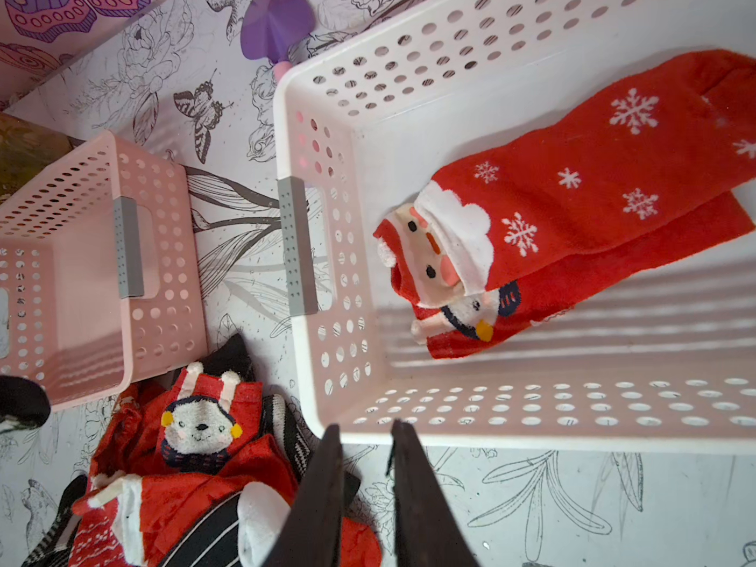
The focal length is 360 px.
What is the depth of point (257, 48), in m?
0.323
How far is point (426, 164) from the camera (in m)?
0.270
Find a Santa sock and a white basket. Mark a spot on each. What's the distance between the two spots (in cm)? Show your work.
Santa sock: pixel (704, 123), depth ~ 17.5 cm
White basket: pixel (732, 352), depth ~ 18.7 cm
Difference across the image ~ 11.0 cm
Depth difference = 18.7 - 17.5 = 1.2 cm
Total distance = sqrt(difference across the image**2 + depth difference**2) = sqrt(11.0**2 + 1.2**2) = 11.1 cm
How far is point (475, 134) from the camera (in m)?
0.256
